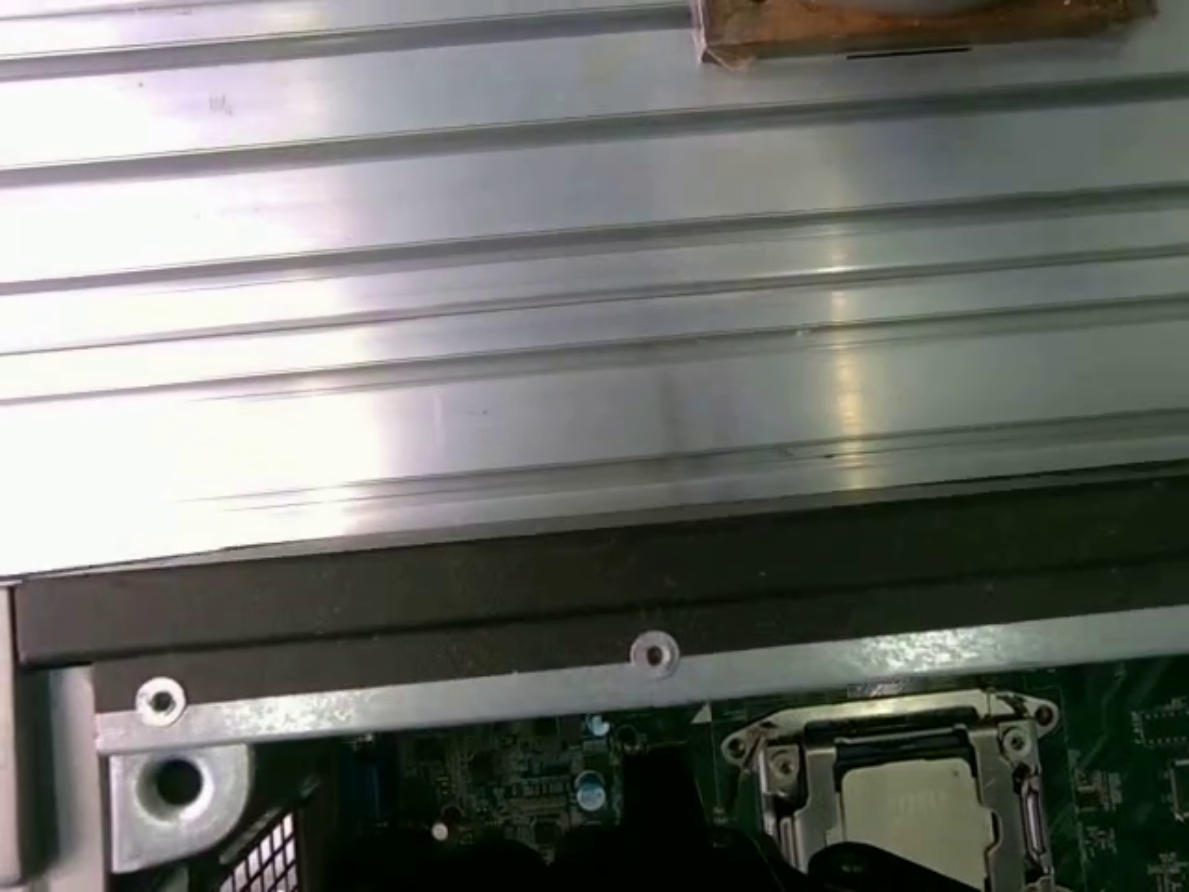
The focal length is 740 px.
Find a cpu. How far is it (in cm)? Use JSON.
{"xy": [911, 805], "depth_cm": 21.0}
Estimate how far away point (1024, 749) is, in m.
0.21
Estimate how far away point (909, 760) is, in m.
0.21
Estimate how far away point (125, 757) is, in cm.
7.6
